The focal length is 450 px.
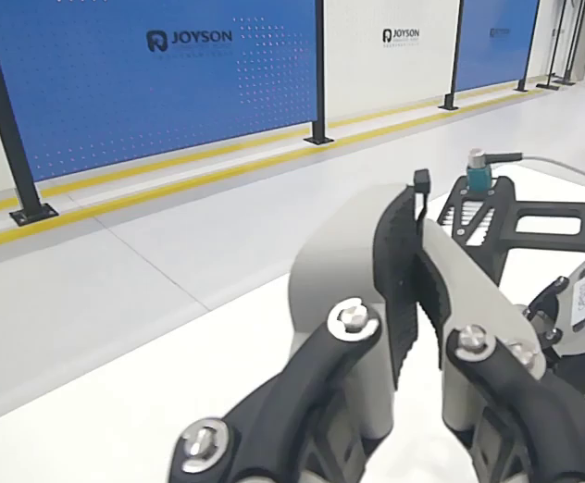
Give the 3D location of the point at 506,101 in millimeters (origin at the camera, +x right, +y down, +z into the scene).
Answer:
(1947, -1311, 3740)

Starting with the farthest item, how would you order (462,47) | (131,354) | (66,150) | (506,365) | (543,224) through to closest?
(462,47)
(66,150)
(131,354)
(543,224)
(506,365)

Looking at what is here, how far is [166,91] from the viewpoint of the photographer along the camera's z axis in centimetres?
210.4

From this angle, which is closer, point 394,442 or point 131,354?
point 394,442

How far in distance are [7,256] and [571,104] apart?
4.27 meters

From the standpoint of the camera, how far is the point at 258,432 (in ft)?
0.25

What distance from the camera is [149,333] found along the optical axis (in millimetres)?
1369

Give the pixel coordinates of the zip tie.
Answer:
(422, 181)

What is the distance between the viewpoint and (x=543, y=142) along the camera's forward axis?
2.72m

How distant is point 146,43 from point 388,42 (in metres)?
1.47

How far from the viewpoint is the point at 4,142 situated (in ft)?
6.14

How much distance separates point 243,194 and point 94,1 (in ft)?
3.06

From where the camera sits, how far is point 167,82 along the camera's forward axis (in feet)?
6.88

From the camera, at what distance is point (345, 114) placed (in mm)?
2777

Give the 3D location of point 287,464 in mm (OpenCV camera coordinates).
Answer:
(-1, 35, 72)

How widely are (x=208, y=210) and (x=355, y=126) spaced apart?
1.37 metres

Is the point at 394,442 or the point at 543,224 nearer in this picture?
the point at 543,224

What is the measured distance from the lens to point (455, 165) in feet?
7.87
